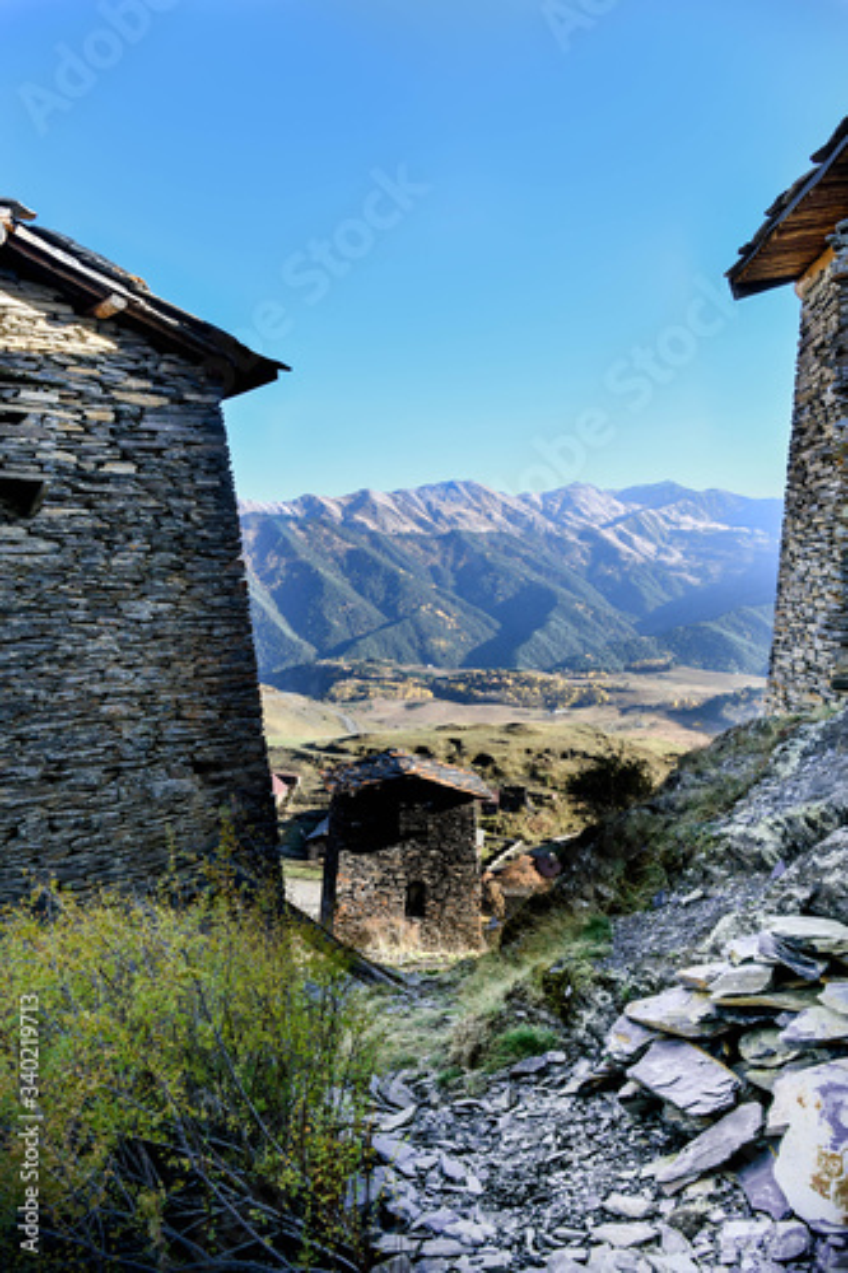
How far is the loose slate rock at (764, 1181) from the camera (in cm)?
288.9
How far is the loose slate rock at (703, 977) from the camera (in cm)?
408.2
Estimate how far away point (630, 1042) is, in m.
4.098
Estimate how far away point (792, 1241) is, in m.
2.604
